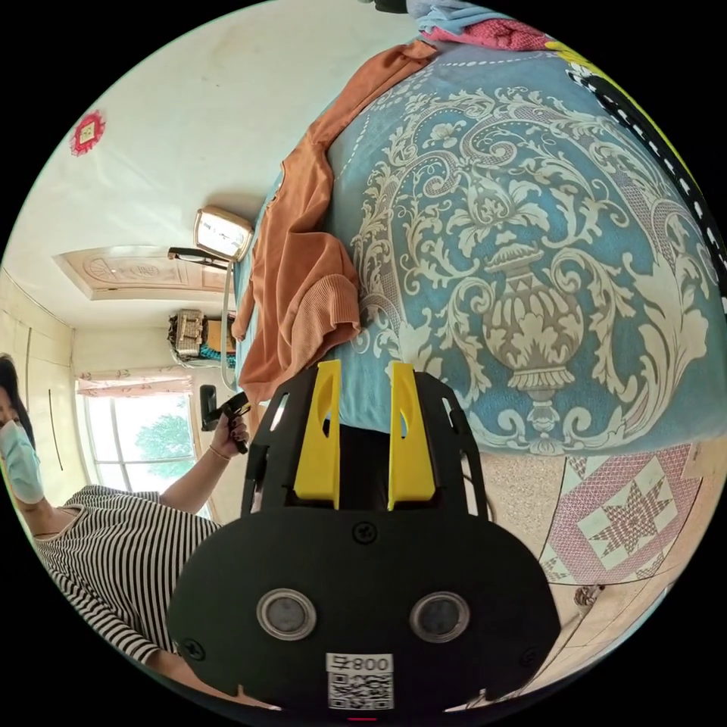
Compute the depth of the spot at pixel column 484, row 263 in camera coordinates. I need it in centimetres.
16.9 centimetres
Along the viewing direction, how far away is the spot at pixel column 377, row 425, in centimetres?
29.0 centimetres
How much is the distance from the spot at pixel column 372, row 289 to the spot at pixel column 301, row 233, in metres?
0.173 metres
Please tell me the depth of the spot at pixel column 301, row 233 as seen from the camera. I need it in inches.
12.6 inches
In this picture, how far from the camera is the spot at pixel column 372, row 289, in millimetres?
296 millimetres
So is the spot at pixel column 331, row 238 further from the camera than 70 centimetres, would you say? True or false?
false
